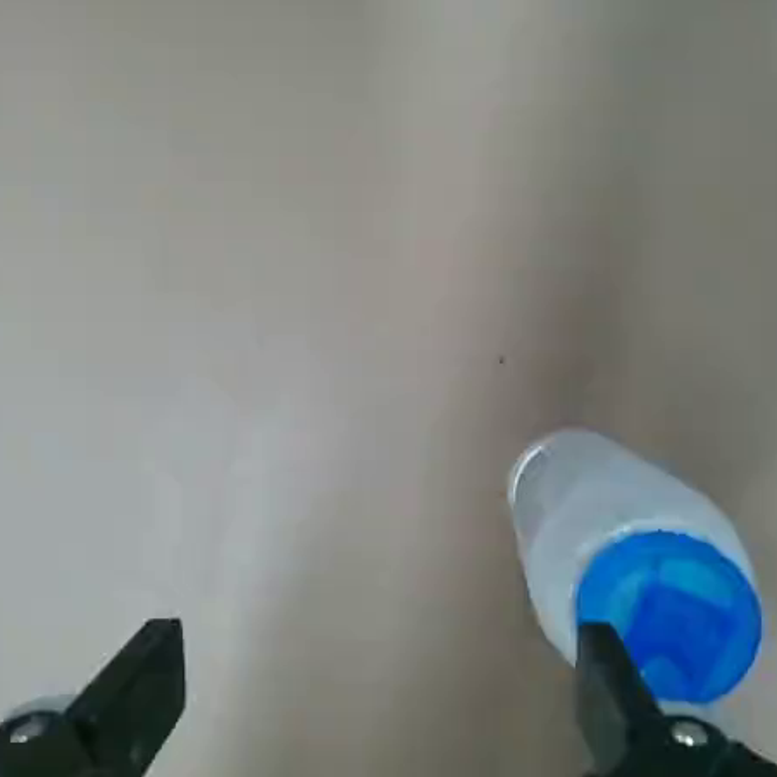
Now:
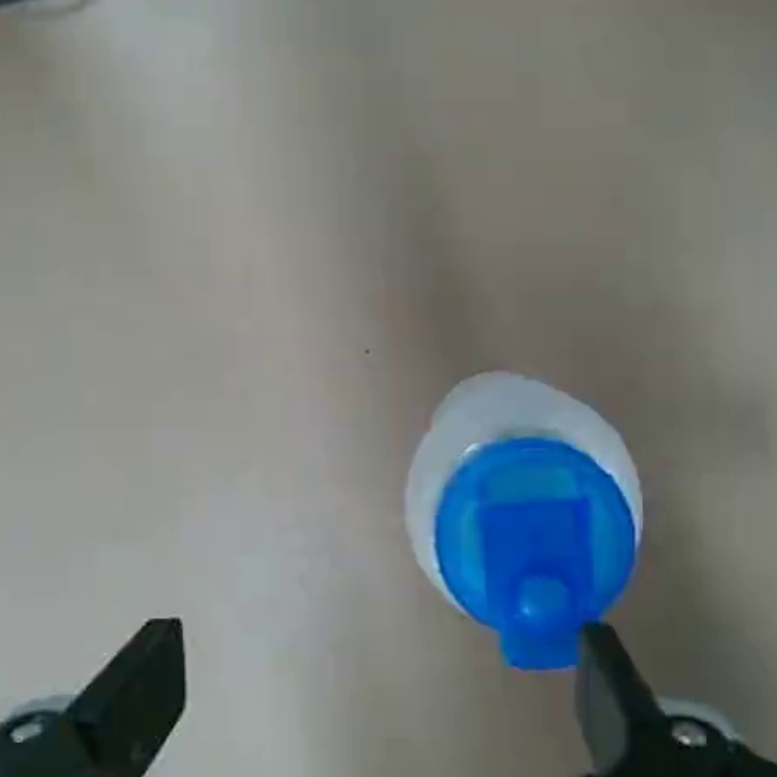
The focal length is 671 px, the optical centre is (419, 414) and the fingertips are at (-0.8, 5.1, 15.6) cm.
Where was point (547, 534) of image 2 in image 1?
[690, 627]
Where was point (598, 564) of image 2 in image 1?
[719, 666]
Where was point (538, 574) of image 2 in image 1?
[666, 654]
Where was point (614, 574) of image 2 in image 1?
[727, 678]
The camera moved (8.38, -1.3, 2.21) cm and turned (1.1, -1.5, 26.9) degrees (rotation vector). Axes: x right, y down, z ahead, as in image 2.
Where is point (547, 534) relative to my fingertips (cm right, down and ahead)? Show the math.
Same point in image 1: (690, 627)
Lens distortion: small
Corrected for the turn = (690, 627) rotated by (-1.1, 1.5, -26.9) degrees = (783, 491)
Shift in x = 783 - 547 = 236 px
Pixels from centre = 783 - 419 = 364 px
Depth = (focal length * move right - pixels from centre * move ahead) / shift = (671 * 8.38 - 364 * 2.21) / 236 = (5622.98 - 804.44) / 236 = 4818.54 / 236 = 20.4 cm
Right of the camera = (x - centre x) * depth / focal length = (547 - 419) * 20.4 / 671 = 3.9 cm
Down from the camera = (y - centre y) * depth / focal length = (534 - 414) * 20.4 / 671 = 3.6 cm
From the fingertips = (right, down, depth) - fingertips = (3.9, 3.6, 20.4) - (-0.8, 5.1, 15.6) = (4.7, -1.5, 4.8) cm
Between the fingers? no
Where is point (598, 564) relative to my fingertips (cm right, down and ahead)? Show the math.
Same point in image 1: (719, 666)
Lens distortion: small
Corrected for the turn = (719, 666) rotated by (-1.1, 1.5, -26.9) degrees = (828, 513)
Shift in x = 828 - 598 = 230 px
Pixels from centre = 828 - 419 = 409 px
Depth = (focal length * move right - pixels from centre * move ahead) / shift = (671 * 8.38 - 409 * 2.21) / 230 = (5622.98 - 903.89) / 230 = 4719.09 / 230 = 20.5 cm
Right of the camera = (x - centre x) * depth / focal length = (598 - 419) * 20.5 / 671 = 5.5 cm
Down from the camera = (y - centre y) * depth / focal length = (564 - 414) * 20.5 / 671 = 4.6 cm
From the fingertips = (right, down, depth) - fingertips = (5.5, 4.6, 20.5) - (-0.8, 5.1, 15.6) = (6.3, -0.5, 4.9) cm
Between the fingers? no
